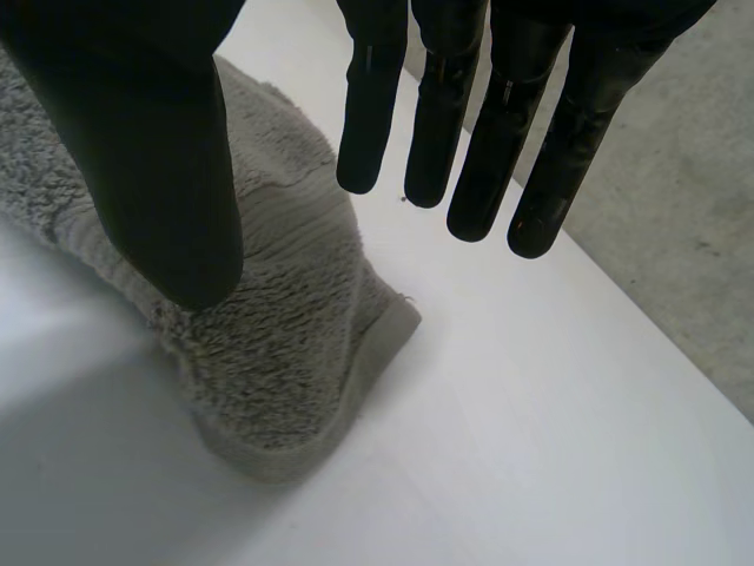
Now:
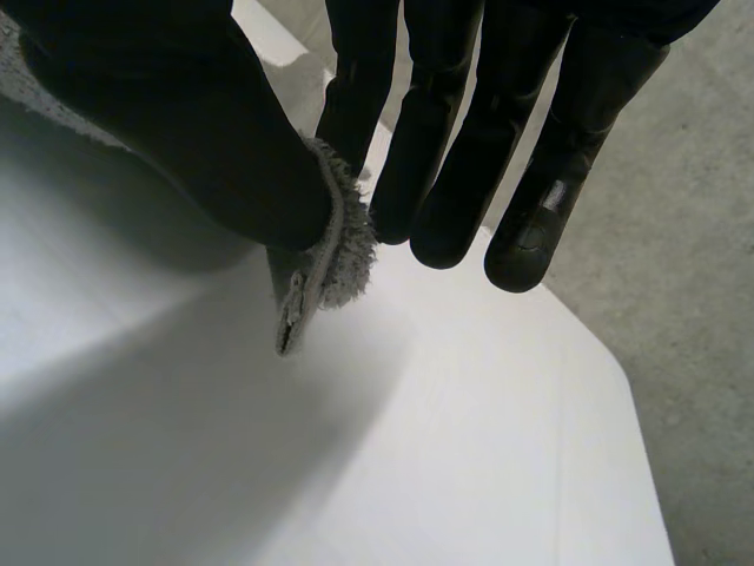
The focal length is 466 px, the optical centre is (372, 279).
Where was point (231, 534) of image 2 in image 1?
out of view
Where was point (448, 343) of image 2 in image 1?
[612, 428]
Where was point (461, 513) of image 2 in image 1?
out of view
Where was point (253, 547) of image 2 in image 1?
out of view
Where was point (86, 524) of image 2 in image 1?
out of view
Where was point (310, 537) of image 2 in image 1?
out of view
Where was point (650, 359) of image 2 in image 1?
out of view
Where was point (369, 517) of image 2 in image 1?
out of view
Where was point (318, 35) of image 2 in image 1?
hidden
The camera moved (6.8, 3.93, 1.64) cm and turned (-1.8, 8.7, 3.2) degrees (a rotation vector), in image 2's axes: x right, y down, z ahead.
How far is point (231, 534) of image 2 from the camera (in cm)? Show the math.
Same point in image 1: out of view, so can't triangulate
Depth ≈ 14.8 cm
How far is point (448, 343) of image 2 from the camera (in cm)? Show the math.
Same point in image 1: (612, 428)
Lens distortion: small
Corrected for the turn = (612, 428) rotated by (1.8, -8.7, -3.2) degrees = (534, 392)
Parallax in x = 534 - 448 = 86 px
Pixels from centre = 534 - 372 = 162 px
Depth = (focal length * move right - pixels from centre * move ahead) / parallax = (466 * 6.8 - 162 * 1.64) / 86 = (3168.8 - 265.68) / 86 = 2903.12 / 86 = 33.8 cm
